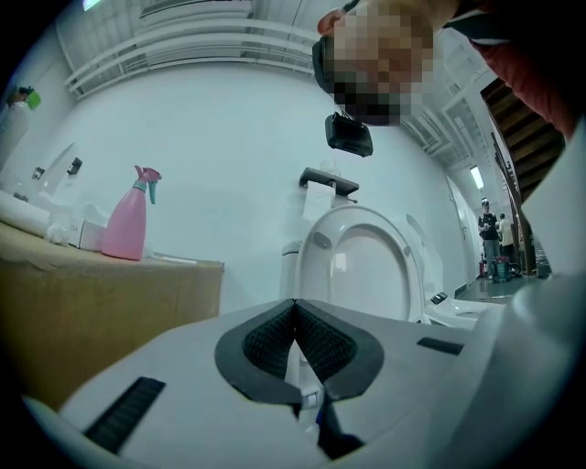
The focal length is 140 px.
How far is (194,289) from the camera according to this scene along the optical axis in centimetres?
22.9

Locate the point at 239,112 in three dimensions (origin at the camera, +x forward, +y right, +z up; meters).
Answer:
(0.697, -0.344, 0.789)

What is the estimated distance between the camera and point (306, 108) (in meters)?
0.900

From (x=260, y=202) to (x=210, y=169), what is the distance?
0.295m

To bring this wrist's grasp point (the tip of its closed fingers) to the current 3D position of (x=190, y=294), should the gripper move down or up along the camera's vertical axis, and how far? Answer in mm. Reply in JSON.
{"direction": "down", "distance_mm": 63}

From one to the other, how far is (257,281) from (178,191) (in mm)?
520

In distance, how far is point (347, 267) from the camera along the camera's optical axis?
0.920ft

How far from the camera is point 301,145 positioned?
2.483 ft

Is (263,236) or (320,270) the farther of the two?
(263,236)

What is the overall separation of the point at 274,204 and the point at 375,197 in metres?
0.689

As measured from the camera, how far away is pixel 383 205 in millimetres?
834

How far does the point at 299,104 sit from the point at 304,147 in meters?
0.551

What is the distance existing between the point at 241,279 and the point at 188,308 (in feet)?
0.984

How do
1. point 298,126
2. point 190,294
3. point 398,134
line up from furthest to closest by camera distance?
point 398,134
point 298,126
point 190,294

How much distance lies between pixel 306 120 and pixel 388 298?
45.14 inches

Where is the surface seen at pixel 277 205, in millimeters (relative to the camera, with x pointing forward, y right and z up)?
(616, -65, 123)

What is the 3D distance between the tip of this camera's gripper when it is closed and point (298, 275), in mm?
134

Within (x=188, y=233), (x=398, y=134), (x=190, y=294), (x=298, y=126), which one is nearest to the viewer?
(x=190, y=294)

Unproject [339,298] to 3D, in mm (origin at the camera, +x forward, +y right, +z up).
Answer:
(250, 93, -129)

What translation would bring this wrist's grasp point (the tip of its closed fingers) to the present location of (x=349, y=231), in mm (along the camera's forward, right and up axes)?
(200, 126, 57)

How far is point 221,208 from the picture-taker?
53.6 centimetres

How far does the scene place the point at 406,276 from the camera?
309 millimetres

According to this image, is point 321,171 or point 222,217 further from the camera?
point 321,171

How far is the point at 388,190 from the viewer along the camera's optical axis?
90.6 centimetres

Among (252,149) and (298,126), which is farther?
(298,126)

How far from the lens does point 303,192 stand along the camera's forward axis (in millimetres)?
671

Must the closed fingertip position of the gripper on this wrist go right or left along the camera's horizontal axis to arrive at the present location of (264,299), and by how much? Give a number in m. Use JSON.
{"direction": "left", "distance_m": 0.117}
